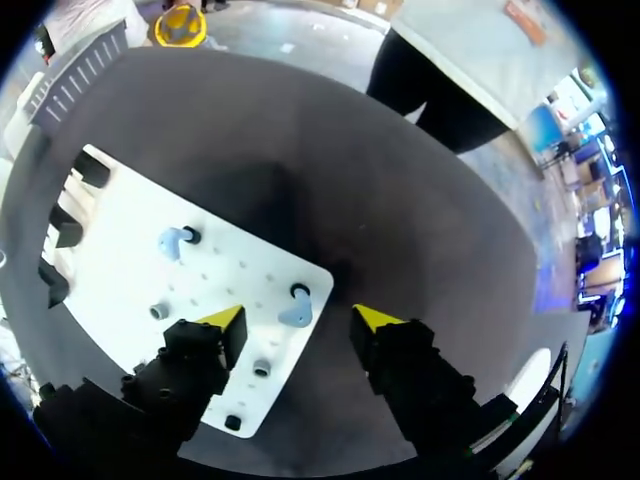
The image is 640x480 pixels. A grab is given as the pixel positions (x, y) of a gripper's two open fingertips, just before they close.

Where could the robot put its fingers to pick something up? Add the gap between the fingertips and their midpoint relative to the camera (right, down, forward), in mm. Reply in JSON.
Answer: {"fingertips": [[181, 195], [194, 297]], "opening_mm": 68, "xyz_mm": [-78, 7, 119]}

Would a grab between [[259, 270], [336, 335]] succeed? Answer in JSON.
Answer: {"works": true}

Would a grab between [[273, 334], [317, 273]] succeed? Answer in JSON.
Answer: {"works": true}

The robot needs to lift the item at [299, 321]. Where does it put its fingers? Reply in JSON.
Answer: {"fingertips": [[273, 286], [321, 324]]}

